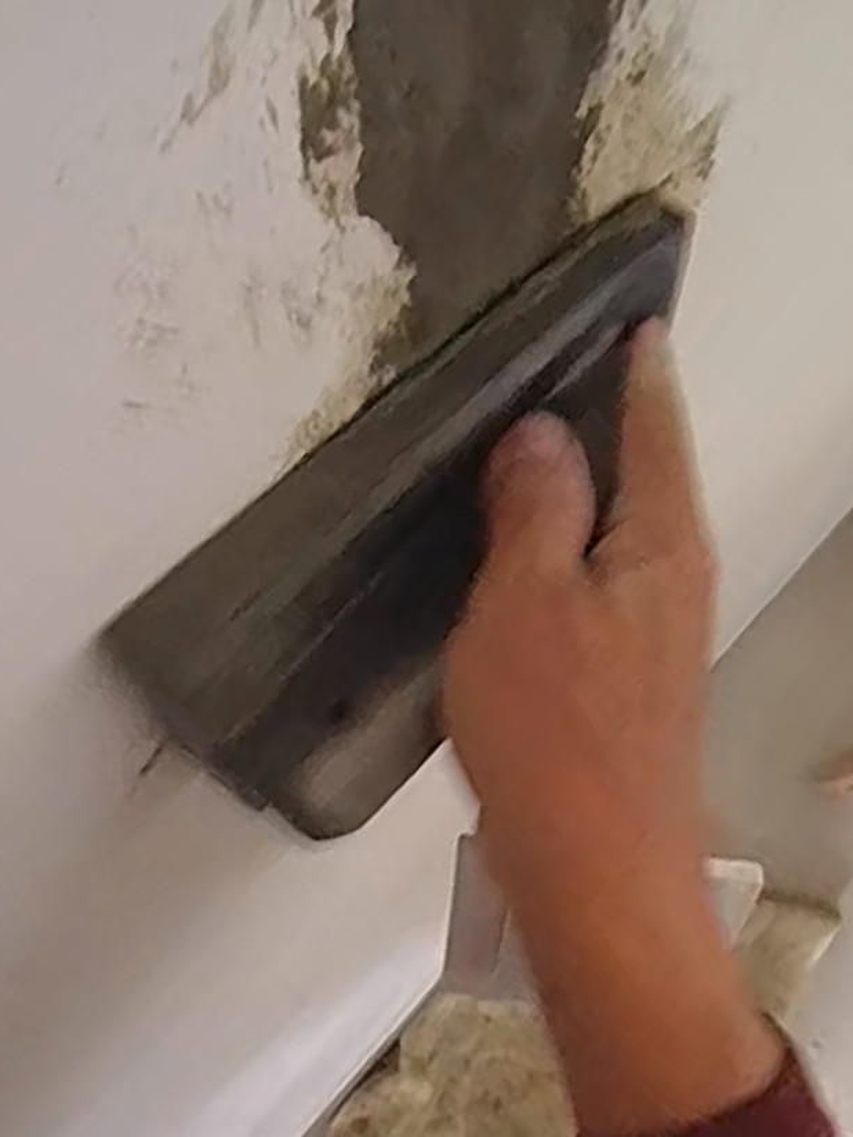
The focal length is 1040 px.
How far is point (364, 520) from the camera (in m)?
0.23
